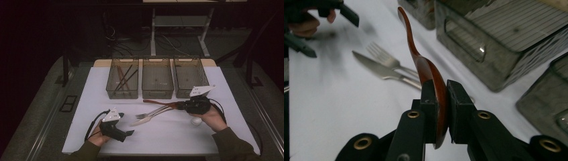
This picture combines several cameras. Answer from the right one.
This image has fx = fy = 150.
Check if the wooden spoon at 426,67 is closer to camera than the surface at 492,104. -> yep
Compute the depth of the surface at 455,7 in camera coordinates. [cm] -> Roughly 25.7 centimetres.
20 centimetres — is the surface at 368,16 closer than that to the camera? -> nope
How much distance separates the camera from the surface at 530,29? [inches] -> The depth is 10.2 inches.
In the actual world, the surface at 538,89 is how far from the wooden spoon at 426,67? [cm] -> About 11.1 centimetres apart.
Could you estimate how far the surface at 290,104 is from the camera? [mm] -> Approximately 226 millimetres.
